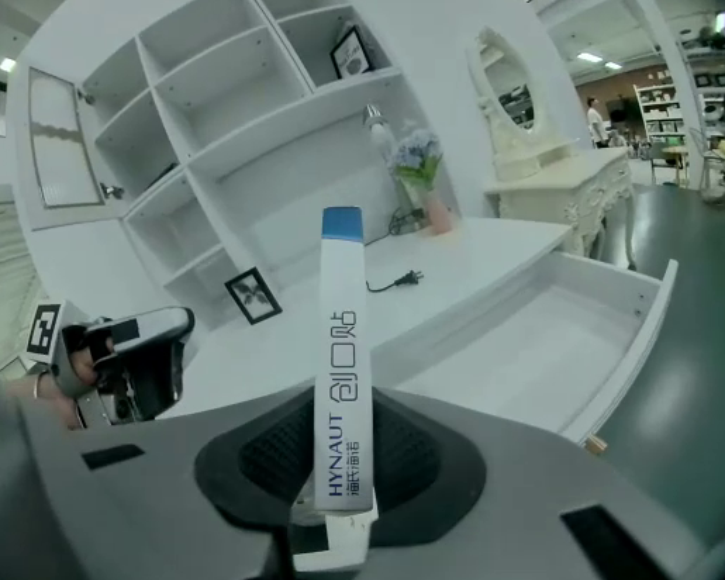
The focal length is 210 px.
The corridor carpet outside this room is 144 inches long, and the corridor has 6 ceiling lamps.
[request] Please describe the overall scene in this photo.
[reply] A gripper holds a slim white package with a blue end in front of a white desk with built-in shelving. A framed picture, a black plug and flowers in a pink vase rest on the desk, and a second gripping device is visible at the left. An ornate cream dressing table stands to the right, with a person and more furniture in the background.
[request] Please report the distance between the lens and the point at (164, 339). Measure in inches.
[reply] I'd estimate 5.5 inches.
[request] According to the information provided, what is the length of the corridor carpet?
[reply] The corridor carpet is 144 inches long.
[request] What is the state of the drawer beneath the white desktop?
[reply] The drawer is pulled open.
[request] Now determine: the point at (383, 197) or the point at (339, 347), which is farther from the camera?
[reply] The point at (383, 197) is farther.
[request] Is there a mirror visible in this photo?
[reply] Yes, there is.
